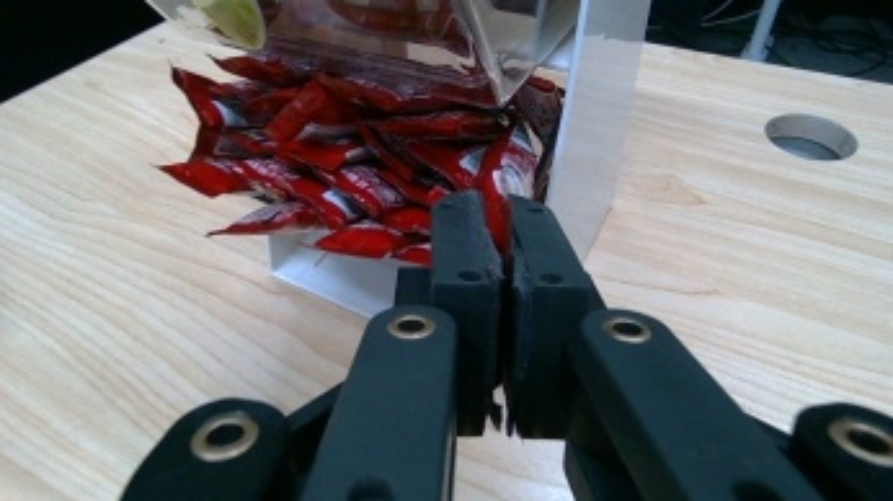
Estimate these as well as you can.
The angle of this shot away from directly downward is 44°.
